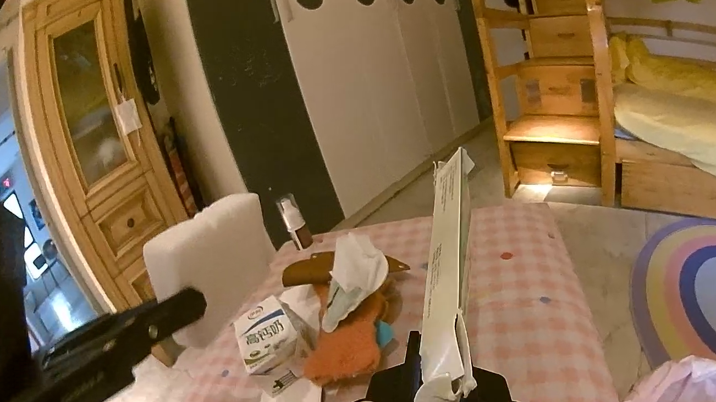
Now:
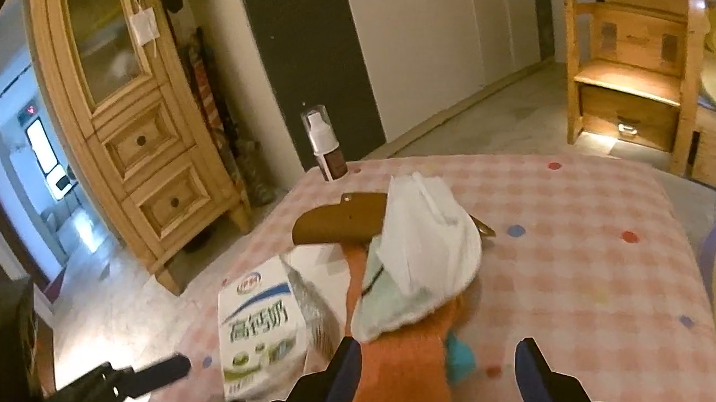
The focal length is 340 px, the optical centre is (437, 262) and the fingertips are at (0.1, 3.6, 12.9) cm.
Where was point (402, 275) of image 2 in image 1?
[344, 282]
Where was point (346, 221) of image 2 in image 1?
[314, 269]
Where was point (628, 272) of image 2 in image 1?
[502, 277]
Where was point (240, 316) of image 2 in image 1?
[251, 331]
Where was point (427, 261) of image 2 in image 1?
[357, 275]
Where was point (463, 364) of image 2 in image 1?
[385, 335]
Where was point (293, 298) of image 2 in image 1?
[286, 317]
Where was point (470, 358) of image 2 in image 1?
[390, 332]
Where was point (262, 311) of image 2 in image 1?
[266, 327]
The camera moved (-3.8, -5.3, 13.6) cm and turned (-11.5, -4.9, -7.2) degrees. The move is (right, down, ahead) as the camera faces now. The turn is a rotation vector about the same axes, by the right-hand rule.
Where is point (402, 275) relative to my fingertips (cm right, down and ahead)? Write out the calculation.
Same point in image 1: (344, 282)
Lens distortion: small
With the camera's turn undone = (344, 282) rotated by (11.5, 4.9, 7.2) degrees = (376, 204)
Parallax in y = 204 - 275 = -71 px
Pixels from centre = 204 - 262 = -58 px
Depth = (focal length * move down - pixels from centre * move ahead) / parallax = (340 * (-5.3) - (-58) * 13.6) / (-71) = (-1802 - (-788.8)) / (-71) = -1013.2 / (-71) = 14.3 cm
Right of the camera = (x - centre x) * depth / focal length = (402 - 437) * 14.3 / 340 = -1.5 cm
Down from the camera = (y - centre y) * depth / focal length = (275 - 262) * 14.3 / 340 = 0.5 cm
Offset = (right, down, depth) - fingertips = (-1.5, 0.5, 14.3) - (0.1, 3.6, 12.9) = (-1.6, -3.1, 1.4) cm
Would closing now pinch that exact spot? no
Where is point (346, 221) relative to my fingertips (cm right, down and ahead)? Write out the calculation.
Same point in image 1: (314, 269)
Lens distortion: small
With the camera's turn undone = (314, 269) rotated by (11.5, 4.9, 7.2) degrees = (348, 187)
Parallax in y = 187 - 221 = -34 px
Pixels from centre = 187 - 262 = -75 px
Depth = (focal length * move down - pixels from centre * move ahead) / parallax = (340 * (-5.3) - (-75) * 13.6) / (-34) = (-1802 - (-1020)) / (-34) = -782 / (-34) = 23.0 cm
Right of the camera ≈ -6.3 cm
Down from the camera ≈ -2.9 cm
Offset = (right, down, depth) - fingertips = (-6.3, -2.9, 23.0) - (0.1, 3.6, 12.9) = (-6.4, -6.5, 10.1) cm
Would closing now pinch that exact spot? no
